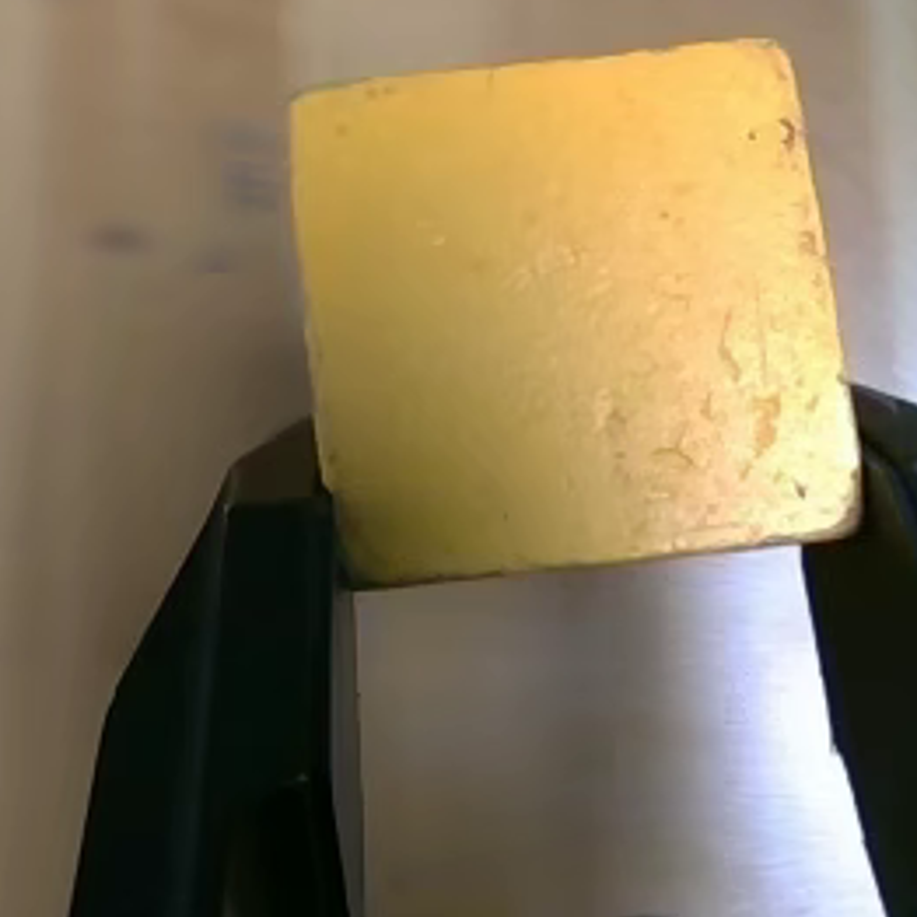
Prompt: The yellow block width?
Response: Around 4.1 centimetres

